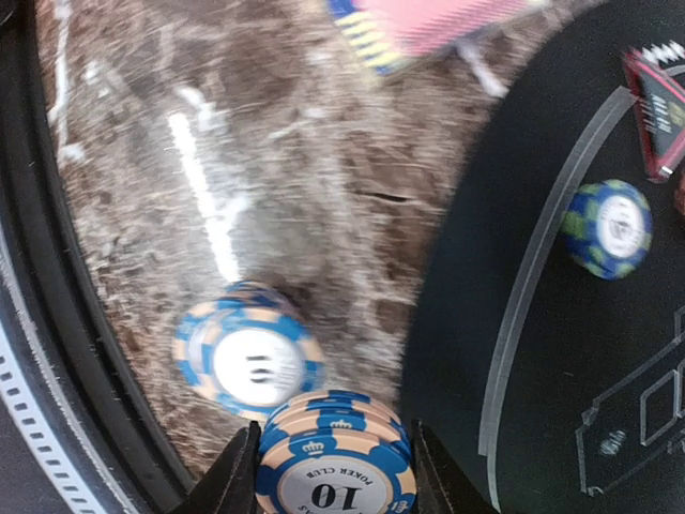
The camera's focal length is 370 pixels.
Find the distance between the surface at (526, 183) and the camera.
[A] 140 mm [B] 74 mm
[A]
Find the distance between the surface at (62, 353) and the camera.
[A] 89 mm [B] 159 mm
[B]
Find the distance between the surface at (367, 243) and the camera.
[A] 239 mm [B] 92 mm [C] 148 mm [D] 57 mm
[C]
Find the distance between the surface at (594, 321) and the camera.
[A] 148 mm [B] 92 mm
[A]
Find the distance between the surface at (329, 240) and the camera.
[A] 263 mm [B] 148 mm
[B]
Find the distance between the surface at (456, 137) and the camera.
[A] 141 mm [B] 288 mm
[A]
